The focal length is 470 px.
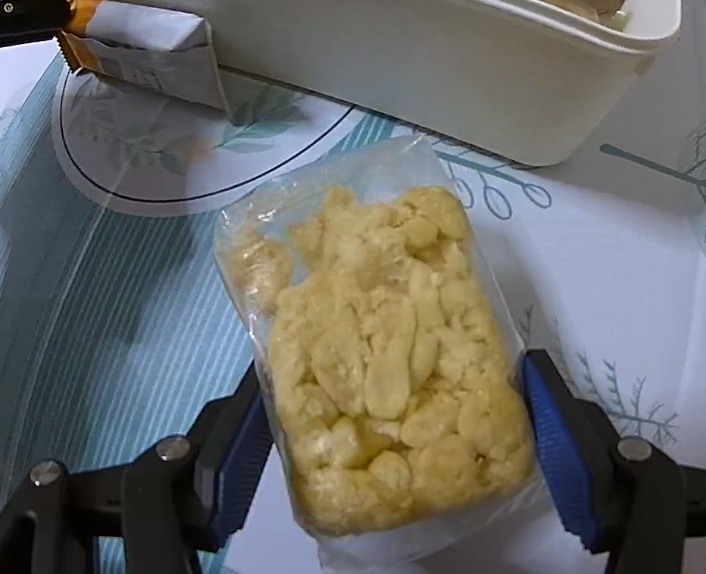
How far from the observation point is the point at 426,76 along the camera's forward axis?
141mm

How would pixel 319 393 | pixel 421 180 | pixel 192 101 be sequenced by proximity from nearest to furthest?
pixel 319 393
pixel 421 180
pixel 192 101

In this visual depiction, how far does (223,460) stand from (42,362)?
154 millimetres

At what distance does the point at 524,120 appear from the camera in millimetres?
143

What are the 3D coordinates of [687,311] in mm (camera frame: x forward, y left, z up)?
(153, -135, -14)

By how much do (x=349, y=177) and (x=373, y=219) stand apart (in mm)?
17

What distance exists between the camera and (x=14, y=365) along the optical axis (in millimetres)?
179

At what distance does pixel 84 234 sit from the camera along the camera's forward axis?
19.0cm

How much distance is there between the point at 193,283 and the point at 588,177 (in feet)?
0.548

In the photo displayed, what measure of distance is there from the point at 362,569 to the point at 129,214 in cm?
16.7

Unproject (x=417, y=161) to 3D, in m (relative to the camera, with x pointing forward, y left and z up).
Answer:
(0.124, -0.017, 0.034)

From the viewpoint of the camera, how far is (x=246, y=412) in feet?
0.311

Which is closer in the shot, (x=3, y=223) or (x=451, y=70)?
(x=451, y=70)

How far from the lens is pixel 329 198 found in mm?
119

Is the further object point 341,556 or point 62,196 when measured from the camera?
point 62,196

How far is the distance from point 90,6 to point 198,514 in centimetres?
21.4

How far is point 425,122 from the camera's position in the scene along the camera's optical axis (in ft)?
0.563

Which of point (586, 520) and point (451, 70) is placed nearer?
point (586, 520)

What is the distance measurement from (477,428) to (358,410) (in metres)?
0.025

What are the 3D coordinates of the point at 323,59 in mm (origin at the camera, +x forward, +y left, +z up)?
(156, 12, 83)

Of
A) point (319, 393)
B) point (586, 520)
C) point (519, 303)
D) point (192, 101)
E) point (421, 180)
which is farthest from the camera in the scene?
point (192, 101)

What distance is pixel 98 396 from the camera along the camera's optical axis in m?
0.171

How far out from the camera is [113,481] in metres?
0.077
